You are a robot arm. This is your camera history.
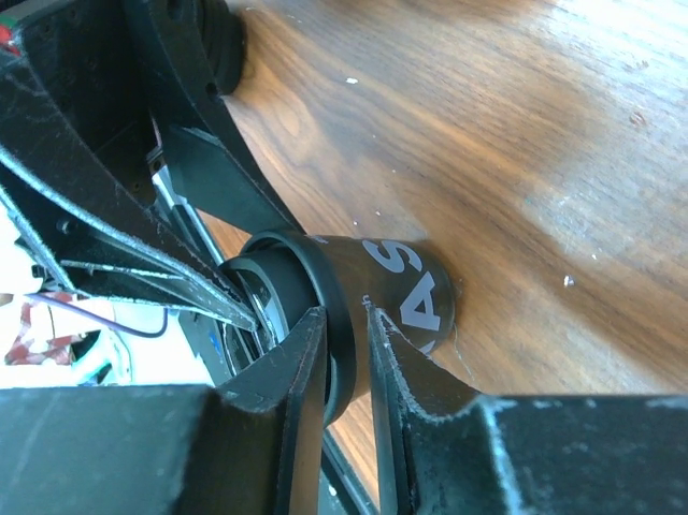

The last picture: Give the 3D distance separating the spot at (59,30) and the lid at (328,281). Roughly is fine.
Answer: about 114 millimetres
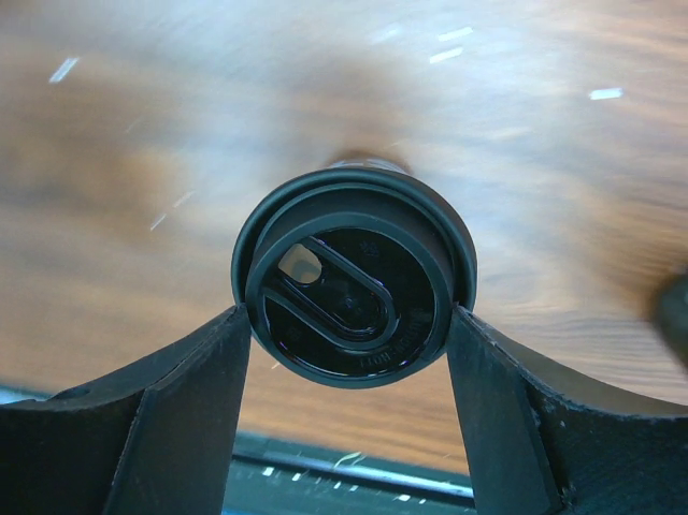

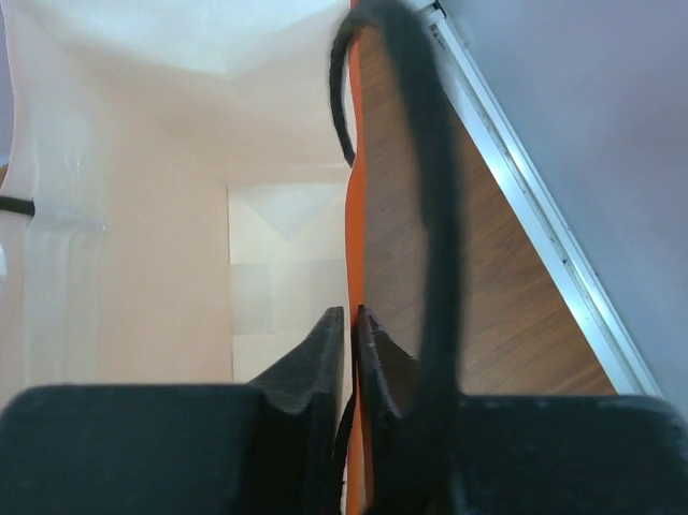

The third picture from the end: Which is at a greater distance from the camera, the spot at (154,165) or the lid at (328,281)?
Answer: the spot at (154,165)
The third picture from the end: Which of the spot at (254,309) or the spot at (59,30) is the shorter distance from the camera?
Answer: the spot at (59,30)
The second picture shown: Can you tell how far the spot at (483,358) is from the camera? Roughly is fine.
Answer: about 111 millimetres
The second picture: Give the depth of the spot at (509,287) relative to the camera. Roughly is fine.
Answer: about 262 millimetres
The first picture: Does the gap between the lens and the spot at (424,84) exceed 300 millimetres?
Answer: nope
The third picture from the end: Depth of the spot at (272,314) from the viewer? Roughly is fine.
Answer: about 158 millimetres
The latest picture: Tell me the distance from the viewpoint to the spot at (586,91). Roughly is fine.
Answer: about 331 millimetres
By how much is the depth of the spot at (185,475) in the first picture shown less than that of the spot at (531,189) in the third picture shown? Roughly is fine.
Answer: 395 millimetres
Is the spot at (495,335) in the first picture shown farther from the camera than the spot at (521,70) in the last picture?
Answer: nope
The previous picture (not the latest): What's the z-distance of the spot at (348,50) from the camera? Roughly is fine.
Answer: about 207 millimetres
